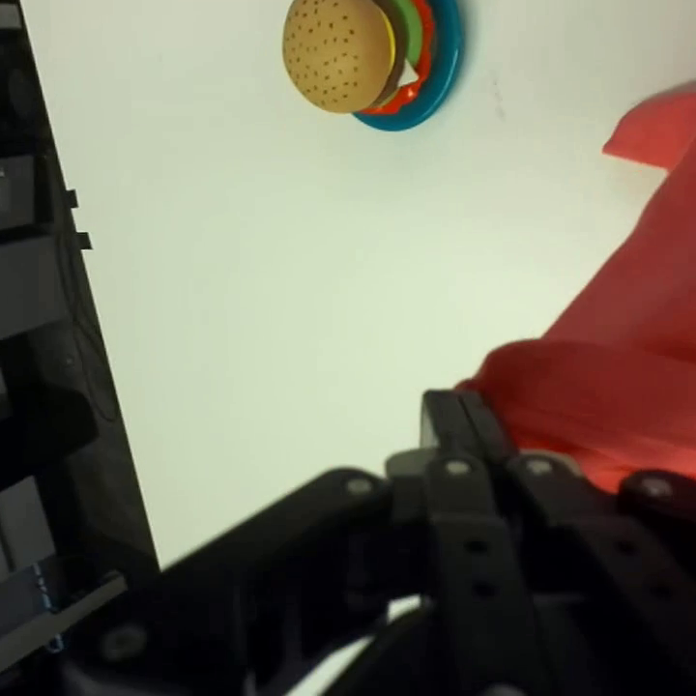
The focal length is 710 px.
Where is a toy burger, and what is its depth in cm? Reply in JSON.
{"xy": [370, 49], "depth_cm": 36.1}
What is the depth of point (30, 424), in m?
2.265
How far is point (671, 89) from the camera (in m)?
0.326
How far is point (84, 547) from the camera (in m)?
2.812
